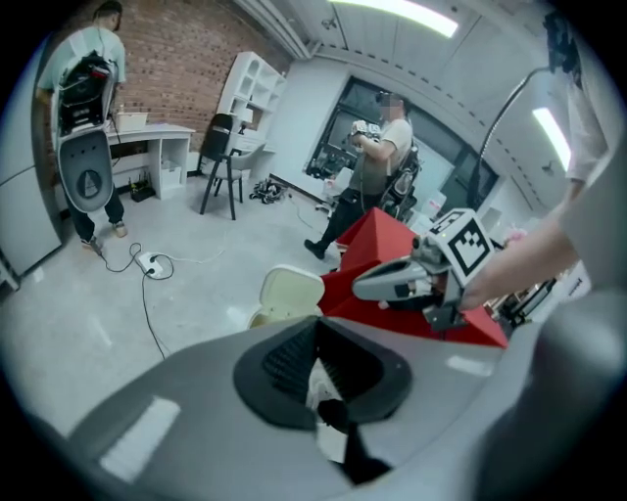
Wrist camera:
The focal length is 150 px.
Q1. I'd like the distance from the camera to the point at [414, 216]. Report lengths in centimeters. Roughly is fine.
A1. 234 cm

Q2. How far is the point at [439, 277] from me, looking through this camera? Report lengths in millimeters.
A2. 159 mm

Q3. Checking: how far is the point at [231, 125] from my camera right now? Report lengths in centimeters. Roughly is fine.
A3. 142 cm

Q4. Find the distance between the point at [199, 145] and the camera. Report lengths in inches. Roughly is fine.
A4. 61 in

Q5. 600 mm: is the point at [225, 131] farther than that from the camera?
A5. yes

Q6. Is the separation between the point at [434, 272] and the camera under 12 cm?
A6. no

